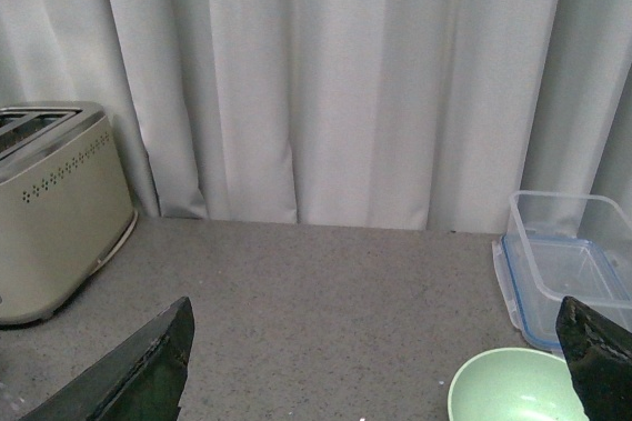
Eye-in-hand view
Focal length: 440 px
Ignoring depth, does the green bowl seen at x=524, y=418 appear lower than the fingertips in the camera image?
yes
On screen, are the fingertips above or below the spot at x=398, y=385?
above
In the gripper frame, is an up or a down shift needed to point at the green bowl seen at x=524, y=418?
down
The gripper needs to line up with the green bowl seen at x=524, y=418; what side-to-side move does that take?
right by 15.8 cm
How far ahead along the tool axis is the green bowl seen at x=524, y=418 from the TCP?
16.1 cm
